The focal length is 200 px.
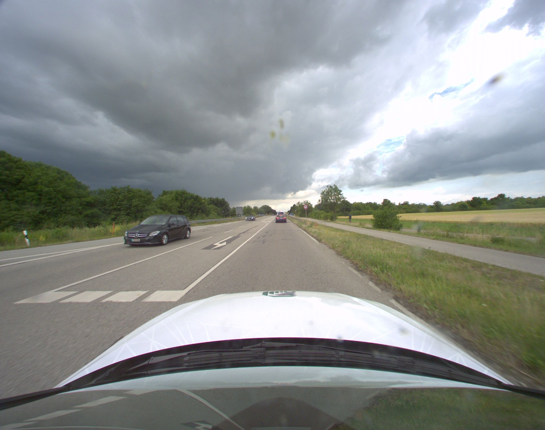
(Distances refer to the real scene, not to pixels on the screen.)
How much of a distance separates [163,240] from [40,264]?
429 cm

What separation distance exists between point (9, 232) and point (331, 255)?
22265mm

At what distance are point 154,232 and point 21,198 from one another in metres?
20.3

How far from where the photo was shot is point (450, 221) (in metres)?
26.0

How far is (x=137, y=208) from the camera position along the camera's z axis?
27.3 meters

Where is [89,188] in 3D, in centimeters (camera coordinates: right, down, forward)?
(-2753, -376, 2998)

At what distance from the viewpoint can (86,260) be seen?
704 cm

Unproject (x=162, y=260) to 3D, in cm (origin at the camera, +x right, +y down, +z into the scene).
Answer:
(-387, 156, 693)

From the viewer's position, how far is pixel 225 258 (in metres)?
7.13

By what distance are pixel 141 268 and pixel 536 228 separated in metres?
16.3

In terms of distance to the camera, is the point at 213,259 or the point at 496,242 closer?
the point at 213,259

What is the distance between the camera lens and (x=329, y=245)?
902 cm

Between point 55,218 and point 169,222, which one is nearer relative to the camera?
point 169,222

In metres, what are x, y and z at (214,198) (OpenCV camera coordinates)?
(-21.74, -5.21, 72.18)

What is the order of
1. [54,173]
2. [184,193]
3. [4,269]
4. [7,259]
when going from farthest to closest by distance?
[184,193], [54,173], [7,259], [4,269]

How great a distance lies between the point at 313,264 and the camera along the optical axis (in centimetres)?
613

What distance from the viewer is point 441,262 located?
5.45 meters

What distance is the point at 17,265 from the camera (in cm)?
648

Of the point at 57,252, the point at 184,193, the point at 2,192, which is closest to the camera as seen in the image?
the point at 57,252

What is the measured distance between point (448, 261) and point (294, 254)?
4574 millimetres

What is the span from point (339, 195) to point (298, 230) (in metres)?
19.9

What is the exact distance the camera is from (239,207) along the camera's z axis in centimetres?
5775

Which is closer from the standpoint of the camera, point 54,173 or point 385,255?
point 385,255
